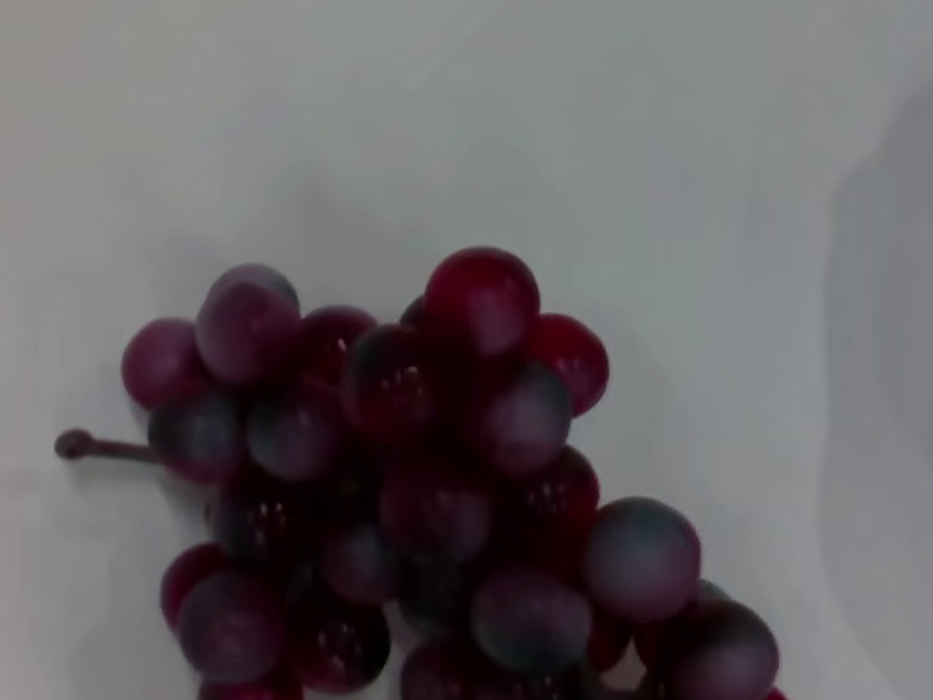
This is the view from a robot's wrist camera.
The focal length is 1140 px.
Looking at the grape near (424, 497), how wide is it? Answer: About 18mm across.
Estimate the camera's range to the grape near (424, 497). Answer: It's roughly 181mm from the lens.
